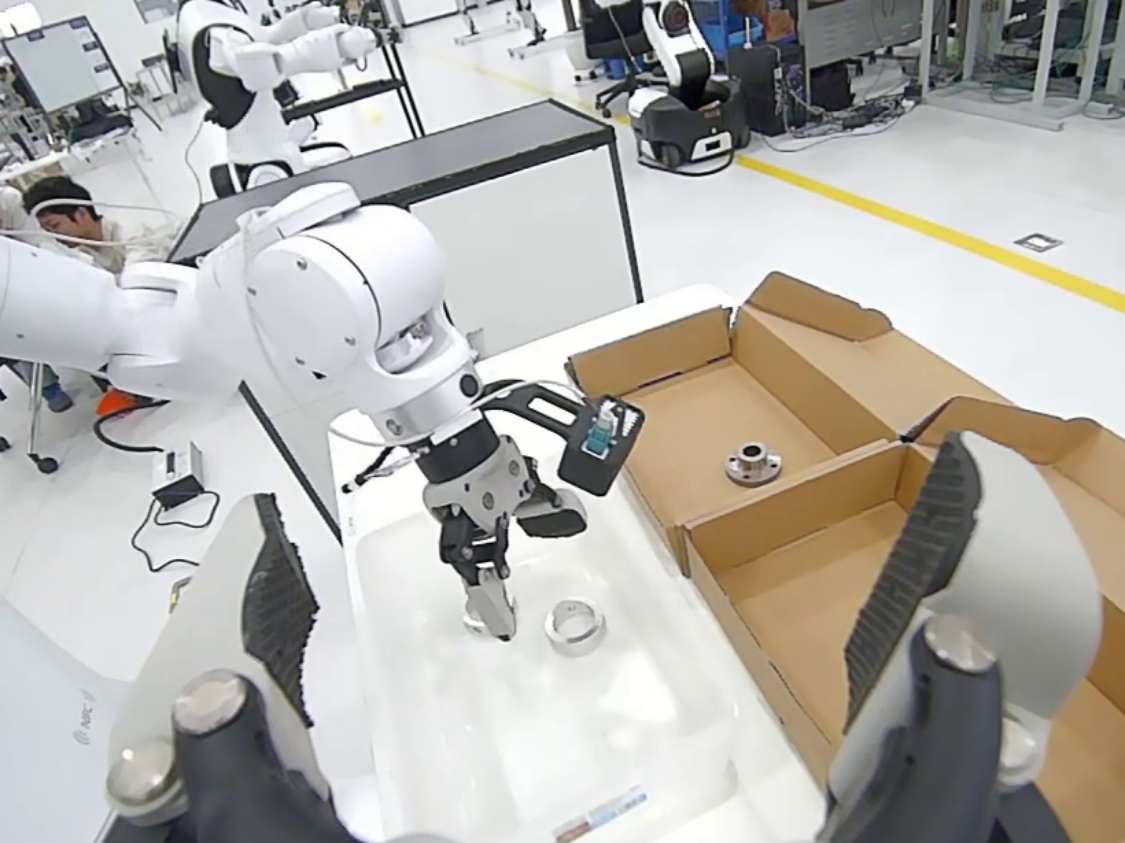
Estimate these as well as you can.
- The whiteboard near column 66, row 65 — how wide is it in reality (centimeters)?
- about 51.3 cm
